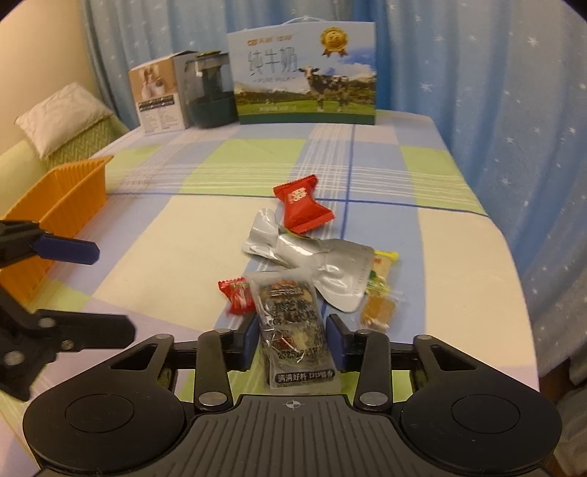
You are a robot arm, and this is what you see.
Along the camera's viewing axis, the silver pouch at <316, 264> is 0.20m out.
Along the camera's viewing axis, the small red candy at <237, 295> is 0.19m out.
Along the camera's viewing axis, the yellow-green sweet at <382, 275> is 0.20m out.
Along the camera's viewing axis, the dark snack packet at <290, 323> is 0.14m out.
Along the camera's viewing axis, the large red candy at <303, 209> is 0.25m out.
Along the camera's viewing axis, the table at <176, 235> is 0.27m out.
